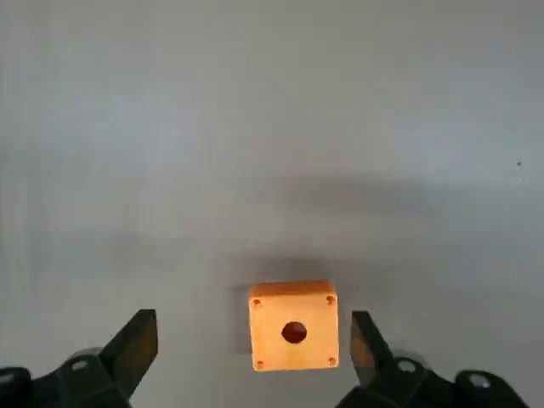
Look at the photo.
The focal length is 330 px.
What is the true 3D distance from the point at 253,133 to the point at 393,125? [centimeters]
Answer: 12.7 centimetres
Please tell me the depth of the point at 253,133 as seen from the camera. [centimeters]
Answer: 29.6 centimetres
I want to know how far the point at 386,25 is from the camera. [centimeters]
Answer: 28.7 centimetres
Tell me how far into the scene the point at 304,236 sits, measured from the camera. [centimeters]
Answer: 31.1 centimetres
